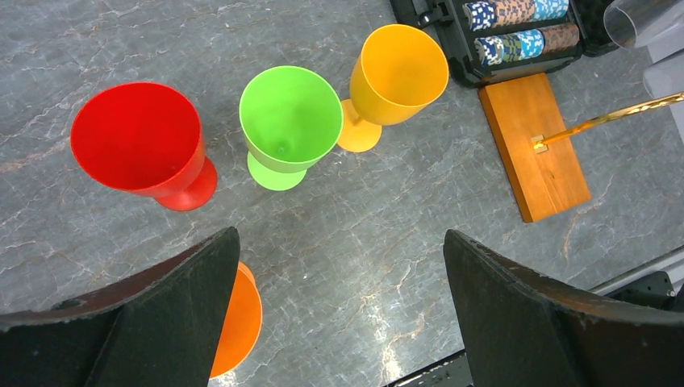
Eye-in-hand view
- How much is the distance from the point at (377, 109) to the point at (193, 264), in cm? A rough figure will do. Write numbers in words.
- Twenty-six centimetres.
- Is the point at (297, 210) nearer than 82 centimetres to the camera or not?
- Yes.
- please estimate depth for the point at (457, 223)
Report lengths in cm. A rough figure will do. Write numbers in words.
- Forty-nine centimetres.
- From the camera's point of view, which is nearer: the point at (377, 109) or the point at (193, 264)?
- The point at (193, 264).
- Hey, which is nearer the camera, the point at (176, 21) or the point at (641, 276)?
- The point at (176, 21).
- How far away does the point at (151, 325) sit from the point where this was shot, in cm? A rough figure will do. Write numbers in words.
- Eight centimetres.
